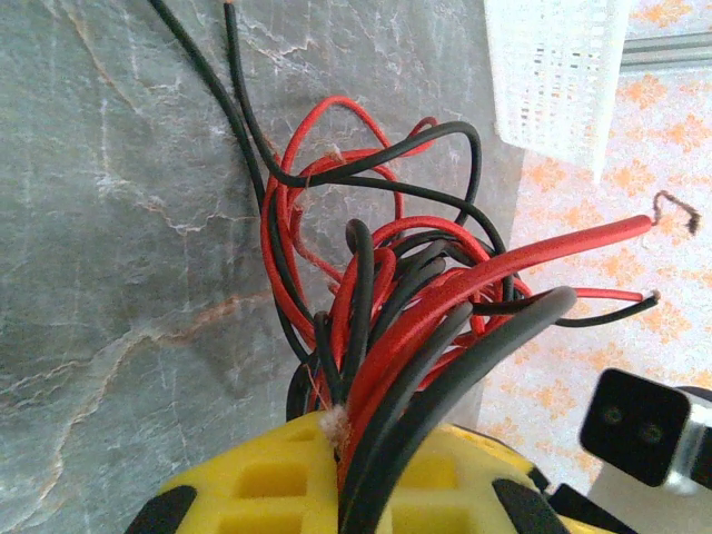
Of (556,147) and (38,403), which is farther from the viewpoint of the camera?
(556,147)

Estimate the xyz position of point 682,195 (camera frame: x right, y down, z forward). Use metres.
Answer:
(0.485, -0.106, 0.633)

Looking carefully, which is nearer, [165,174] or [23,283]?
[23,283]

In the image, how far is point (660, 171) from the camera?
2.135 feet

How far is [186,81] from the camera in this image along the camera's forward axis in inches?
4.75

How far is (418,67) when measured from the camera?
0.864ft

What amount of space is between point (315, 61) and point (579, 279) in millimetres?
625

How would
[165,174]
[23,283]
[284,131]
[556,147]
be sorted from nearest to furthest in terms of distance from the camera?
[23,283] < [165,174] < [284,131] < [556,147]

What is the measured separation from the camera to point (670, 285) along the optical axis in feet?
2.022

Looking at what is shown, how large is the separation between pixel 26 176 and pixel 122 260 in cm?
2.9

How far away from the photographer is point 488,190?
19.02 inches

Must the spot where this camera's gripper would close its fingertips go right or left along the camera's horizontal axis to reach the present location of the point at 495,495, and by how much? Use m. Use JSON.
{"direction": "right", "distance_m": 0.018}

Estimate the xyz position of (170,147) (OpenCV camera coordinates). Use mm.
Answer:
(-49, -33, 120)

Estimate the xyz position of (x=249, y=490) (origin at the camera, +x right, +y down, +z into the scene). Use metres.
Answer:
(-0.015, 0.033, 0.064)

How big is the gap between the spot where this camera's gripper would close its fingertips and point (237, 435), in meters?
0.084

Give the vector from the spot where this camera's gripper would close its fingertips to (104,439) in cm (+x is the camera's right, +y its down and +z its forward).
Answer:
(-6.6, 1.0, 2.0)

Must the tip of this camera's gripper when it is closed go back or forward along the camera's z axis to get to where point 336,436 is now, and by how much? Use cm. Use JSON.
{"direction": "back", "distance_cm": 1.9}

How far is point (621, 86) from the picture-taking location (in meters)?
0.699

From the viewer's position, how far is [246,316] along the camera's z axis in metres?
0.156

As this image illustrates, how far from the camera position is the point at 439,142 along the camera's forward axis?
1.035ft

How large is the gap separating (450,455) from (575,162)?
1.423ft

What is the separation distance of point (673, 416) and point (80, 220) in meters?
0.220

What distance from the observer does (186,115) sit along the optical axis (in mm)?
123

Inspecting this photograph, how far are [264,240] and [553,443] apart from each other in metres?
0.645

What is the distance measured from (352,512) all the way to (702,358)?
2.346ft

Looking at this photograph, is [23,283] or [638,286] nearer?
[23,283]

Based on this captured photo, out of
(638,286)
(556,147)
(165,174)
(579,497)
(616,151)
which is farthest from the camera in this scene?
(616,151)
